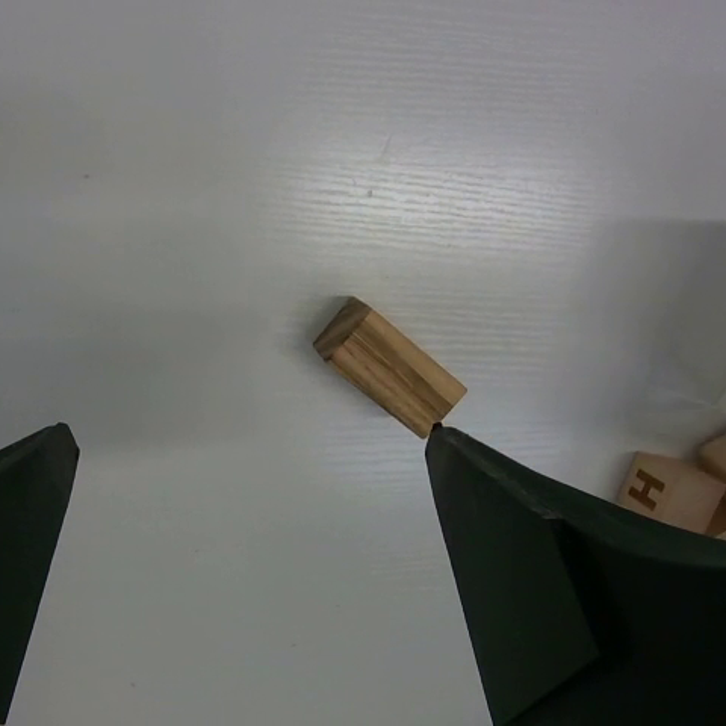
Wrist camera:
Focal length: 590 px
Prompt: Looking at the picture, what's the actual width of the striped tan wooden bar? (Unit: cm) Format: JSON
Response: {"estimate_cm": 2.8}

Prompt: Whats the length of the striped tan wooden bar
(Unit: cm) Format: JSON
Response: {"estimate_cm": 6.4}

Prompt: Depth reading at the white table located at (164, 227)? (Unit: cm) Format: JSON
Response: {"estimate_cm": 24.6}

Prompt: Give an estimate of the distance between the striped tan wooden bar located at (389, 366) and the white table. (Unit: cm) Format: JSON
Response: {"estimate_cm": 11.0}

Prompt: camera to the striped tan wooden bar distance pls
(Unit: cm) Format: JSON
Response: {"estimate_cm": 24.7}

